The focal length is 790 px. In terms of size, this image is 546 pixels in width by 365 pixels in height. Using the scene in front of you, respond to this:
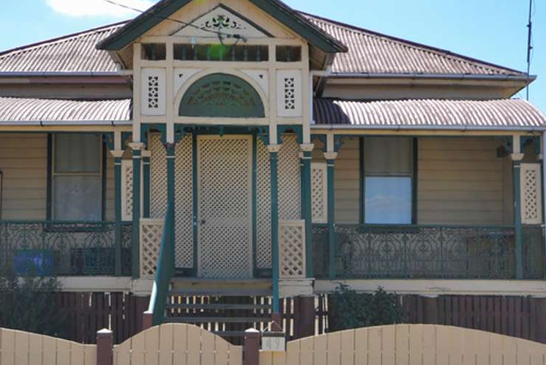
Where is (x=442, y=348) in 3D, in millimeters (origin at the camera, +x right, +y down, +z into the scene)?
(1608, 1569, 7396)

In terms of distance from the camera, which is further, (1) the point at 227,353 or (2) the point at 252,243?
(2) the point at 252,243

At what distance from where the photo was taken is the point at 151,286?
504 inches

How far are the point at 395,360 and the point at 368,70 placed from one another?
35.1ft

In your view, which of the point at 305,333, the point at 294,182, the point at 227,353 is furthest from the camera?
the point at 294,182

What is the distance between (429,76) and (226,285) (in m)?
7.05

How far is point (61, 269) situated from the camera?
1415cm

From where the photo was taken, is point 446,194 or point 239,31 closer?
point 239,31

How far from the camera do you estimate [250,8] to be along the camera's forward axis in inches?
536

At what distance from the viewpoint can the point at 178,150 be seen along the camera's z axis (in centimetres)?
1534

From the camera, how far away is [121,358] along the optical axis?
7375 millimetres

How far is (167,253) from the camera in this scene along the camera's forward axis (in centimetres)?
1247

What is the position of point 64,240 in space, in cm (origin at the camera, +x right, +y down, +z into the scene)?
(-375, 104, 1425)

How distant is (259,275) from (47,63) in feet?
23.3

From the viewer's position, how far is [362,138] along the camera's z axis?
16400 millimetres

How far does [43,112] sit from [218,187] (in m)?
3.49

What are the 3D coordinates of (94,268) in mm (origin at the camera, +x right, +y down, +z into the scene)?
(-3166, 1529, 14051)

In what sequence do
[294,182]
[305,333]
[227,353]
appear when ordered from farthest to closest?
[294,182] → [305,333] → [227,353]

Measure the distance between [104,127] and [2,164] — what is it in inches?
139

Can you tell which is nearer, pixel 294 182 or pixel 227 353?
pixel 227 353

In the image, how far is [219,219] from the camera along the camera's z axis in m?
15.0

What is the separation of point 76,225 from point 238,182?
3.14 meters

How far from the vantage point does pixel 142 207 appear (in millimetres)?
13760
